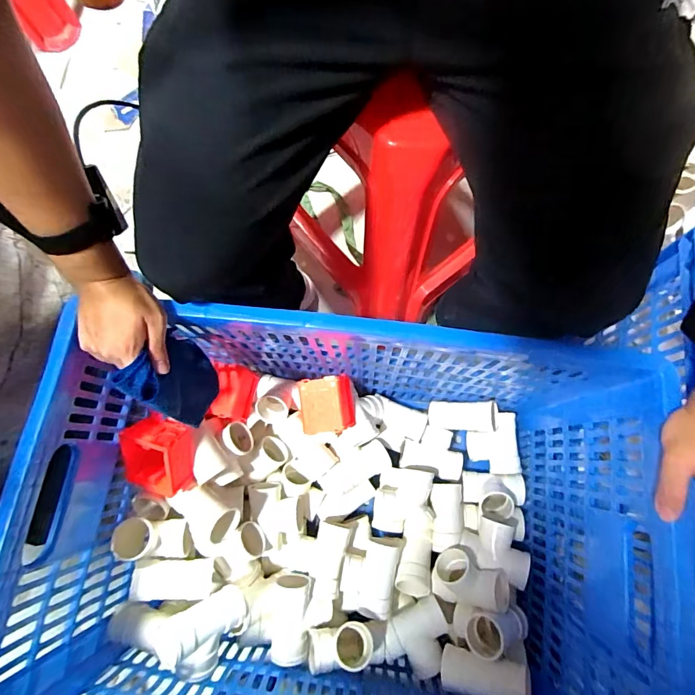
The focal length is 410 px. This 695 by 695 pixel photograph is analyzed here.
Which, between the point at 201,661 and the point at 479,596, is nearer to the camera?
the point at 201,661

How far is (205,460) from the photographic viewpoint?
1.986 ft

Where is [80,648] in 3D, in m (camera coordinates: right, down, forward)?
(-0.337, 0.380, 0.519)

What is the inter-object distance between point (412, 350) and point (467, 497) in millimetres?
378

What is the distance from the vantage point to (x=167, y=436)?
561 mm

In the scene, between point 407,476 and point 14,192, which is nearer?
point 14,192

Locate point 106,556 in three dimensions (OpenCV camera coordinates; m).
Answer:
(-0.331, 0.287, 0.565)

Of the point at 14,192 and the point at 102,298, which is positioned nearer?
the point at 14,192

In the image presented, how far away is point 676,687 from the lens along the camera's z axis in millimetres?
363

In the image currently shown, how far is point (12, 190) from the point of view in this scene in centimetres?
30.8

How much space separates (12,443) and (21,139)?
0.445 m

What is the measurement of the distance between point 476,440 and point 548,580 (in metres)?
0.240

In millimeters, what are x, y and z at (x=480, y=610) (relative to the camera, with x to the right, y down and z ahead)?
(194, 383, 600)

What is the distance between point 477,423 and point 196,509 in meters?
0.482

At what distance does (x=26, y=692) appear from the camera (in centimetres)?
43.6

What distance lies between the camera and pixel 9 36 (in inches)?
10.63

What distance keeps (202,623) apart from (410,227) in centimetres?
58.3

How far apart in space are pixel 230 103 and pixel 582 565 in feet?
2.174

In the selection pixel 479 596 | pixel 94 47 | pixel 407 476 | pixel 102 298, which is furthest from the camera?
pixel 94 47

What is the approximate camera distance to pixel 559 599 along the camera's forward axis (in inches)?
22.77

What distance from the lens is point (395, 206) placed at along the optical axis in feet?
1.634

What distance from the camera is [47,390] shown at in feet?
1.449

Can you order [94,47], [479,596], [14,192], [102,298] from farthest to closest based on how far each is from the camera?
[94,47], [479,596], [102,298], [14,192]
